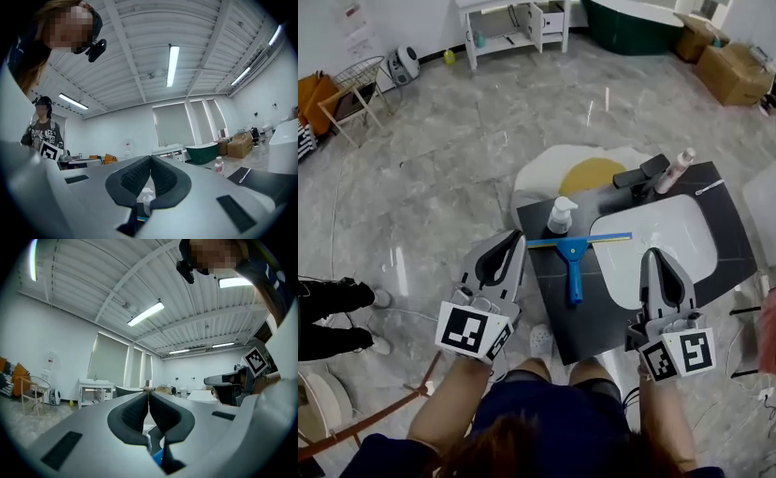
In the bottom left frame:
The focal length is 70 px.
Of the spot at pixel <182, 378> and the spot at pixel <142, 293>, nearest the camera position is the spot at pixel <142, 293>.
Seen from the camera, the spot at pixel <146, 357> lies at a depth of 4.89 meters.
Checking the spot at pixel <153, 315> against the spot at pixel <109, 334>, the one with less depth is the spot at pixel <153, 315>.
Measured from the camera, the spot at pixel <200, 301> is 1.44 meters away.
The distance from the camera to the spot at pixel <143, 337> comes out to 3.37 meters.
As the crow flies, the spot at pixel <182, 378> to the spot at pixel <109, 334> is 5.52 meters.
